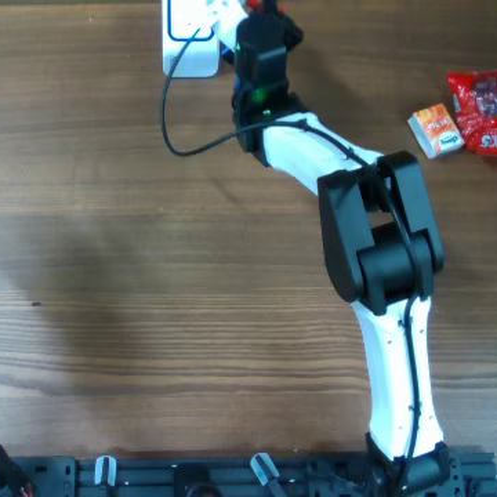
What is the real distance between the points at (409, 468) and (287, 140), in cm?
37.8
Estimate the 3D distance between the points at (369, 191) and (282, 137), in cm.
14.3
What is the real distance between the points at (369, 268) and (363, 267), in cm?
0.5
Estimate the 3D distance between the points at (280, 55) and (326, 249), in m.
0.25
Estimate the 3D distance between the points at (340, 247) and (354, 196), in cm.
4.9
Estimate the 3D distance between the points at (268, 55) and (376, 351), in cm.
35.2
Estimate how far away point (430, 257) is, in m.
0.58
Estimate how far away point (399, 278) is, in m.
0.59
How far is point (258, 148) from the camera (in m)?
0.78
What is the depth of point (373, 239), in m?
0.58
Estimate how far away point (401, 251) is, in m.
0.58
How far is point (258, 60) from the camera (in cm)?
72.8
